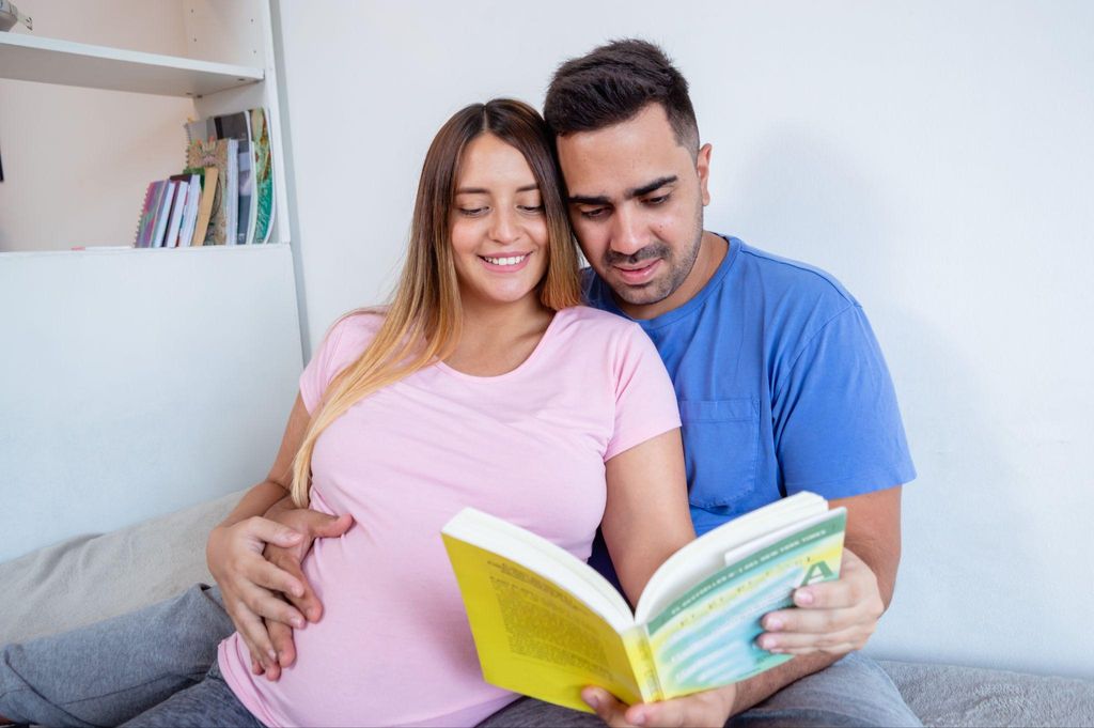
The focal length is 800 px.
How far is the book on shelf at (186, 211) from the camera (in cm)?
186.6
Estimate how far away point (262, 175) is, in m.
1.928
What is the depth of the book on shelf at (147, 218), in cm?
186.8
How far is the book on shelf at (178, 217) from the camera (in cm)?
183.8
